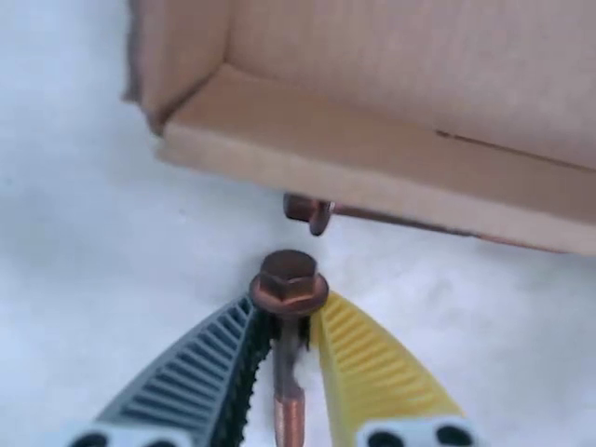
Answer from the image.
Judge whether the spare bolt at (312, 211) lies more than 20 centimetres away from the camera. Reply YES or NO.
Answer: NO
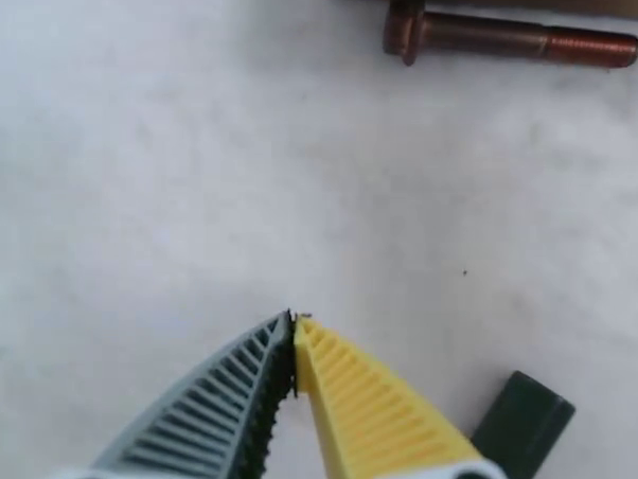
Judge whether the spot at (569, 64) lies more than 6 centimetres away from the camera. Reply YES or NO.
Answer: YES
